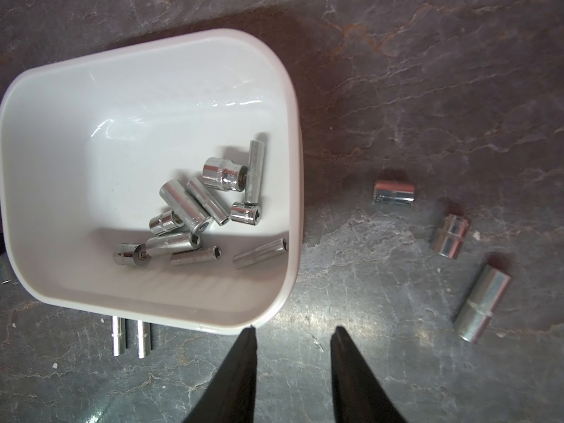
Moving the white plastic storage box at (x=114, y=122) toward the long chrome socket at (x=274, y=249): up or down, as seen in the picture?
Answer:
Down
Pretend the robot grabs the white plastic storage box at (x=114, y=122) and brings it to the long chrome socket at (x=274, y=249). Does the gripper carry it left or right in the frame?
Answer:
Right
